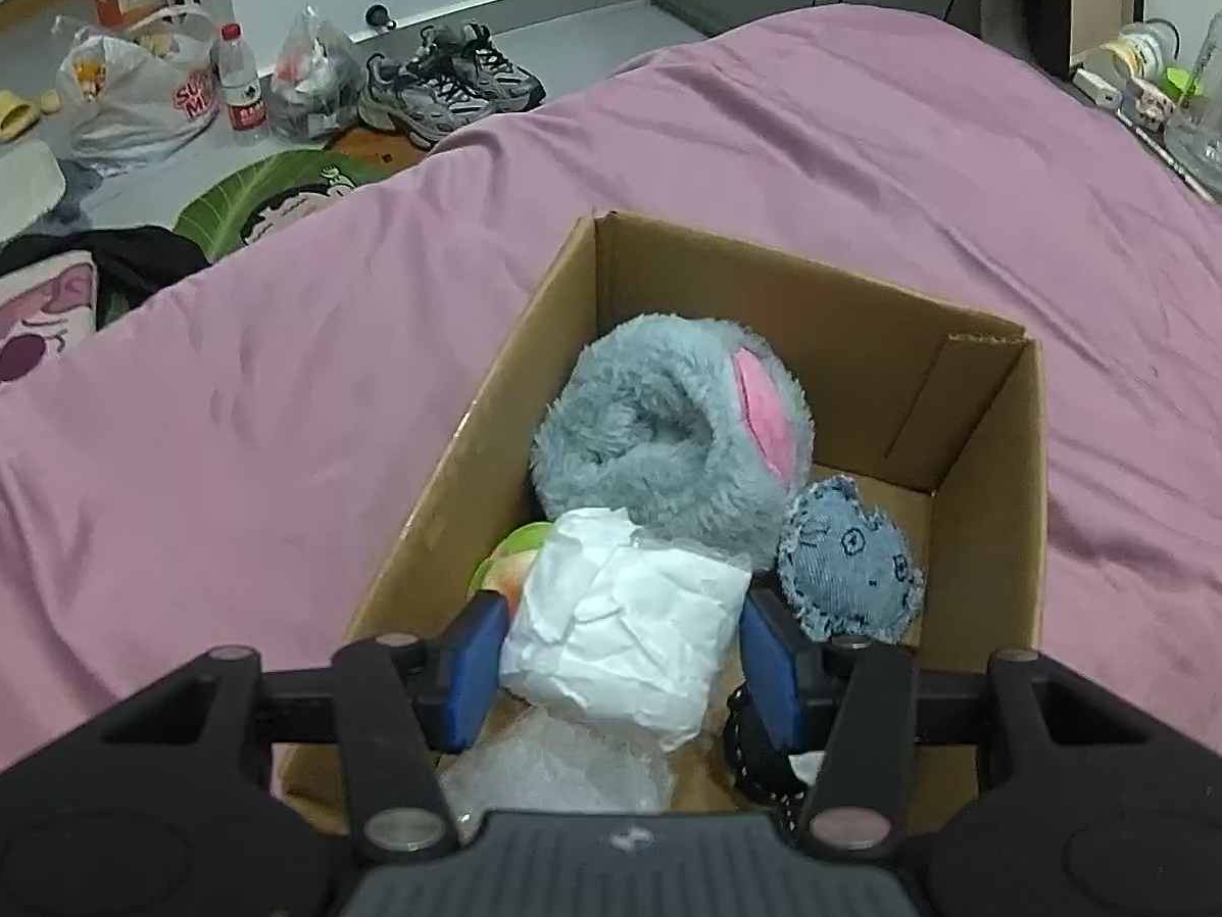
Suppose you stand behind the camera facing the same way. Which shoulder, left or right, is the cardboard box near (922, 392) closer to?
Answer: Right.
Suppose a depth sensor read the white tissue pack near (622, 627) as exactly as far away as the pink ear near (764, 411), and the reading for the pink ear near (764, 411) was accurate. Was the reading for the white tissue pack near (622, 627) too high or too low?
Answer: Too high.
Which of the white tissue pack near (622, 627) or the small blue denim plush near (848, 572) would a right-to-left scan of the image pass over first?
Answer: The small blue denim plush.
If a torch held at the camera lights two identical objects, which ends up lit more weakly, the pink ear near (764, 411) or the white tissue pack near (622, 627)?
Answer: The pink ear.
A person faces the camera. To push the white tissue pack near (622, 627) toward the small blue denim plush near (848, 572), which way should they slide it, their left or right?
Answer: Left.
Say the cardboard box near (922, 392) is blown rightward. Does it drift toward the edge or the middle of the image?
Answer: The edge.
